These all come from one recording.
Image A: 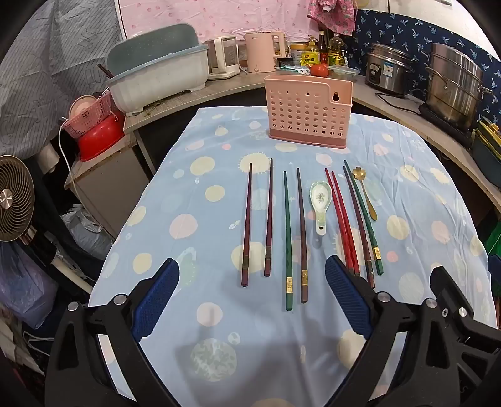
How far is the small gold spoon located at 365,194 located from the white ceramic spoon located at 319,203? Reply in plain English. My estimate is 0.094 meters.
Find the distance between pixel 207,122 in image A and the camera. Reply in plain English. It's about 0.504 meters away.
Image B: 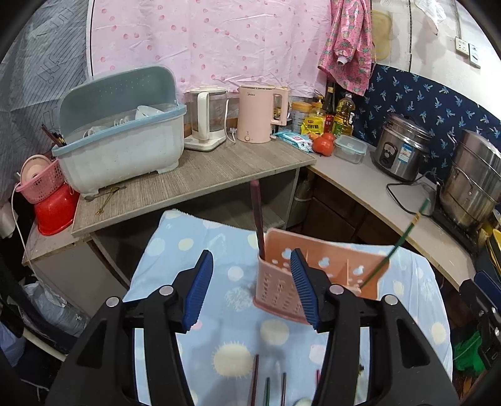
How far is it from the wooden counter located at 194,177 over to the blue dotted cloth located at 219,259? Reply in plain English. It comes to 0.252 meters.
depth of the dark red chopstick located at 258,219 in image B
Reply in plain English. The camera is 0.186 meters from the dark red chopstick located at 258,219 in image B.
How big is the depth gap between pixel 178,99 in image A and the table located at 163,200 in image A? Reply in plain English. That's about 0.270 meters.
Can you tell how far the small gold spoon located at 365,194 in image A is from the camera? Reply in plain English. Somewhere near 0.292 meters.
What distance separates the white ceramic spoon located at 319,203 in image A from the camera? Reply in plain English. It's 0.286 meters away.
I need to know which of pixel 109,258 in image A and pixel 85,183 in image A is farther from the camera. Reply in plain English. pixel 85,183 in image A
